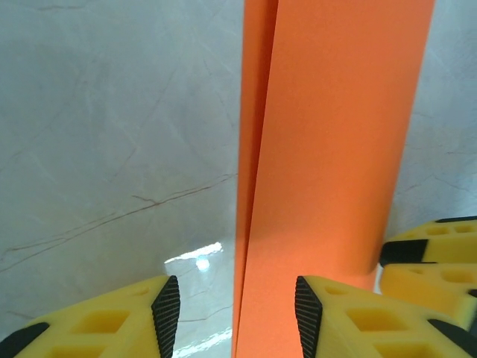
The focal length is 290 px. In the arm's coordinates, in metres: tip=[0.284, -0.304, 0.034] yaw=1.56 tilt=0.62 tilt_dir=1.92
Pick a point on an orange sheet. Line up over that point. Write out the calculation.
Orange sheet: at (346, 57)
Spot straight below the gripper: (212, 268)
Gap right in the image ≈ 0.059 m
Gap up in the image ≈ 0.075 m
Image right, in the arm's axes = (cos(yaw), sin(yaw)) = (cos(1.56), sin(1.56)) = (0.011, 1.000)
Image up, in the arm's axes = (-sin(yaw), cos(yaw)) = (-1.000, 0.011)
Move = gap right × image right + gap up × image up = 0.059 × (0.011, 1.000) + 0.075 × (-1.000, 0.011) = (-0.074, 0.060) m
Goal = tip + move = (0.284, -0.304) + (-0.074, 0.060) = (0.210, -0.244) m
Length of the move = √((-0.074)² + 0.060²) = 0.095 m
Lined up to begin with (within 0.02 m)? 0.095 ≥ 0.02, so no
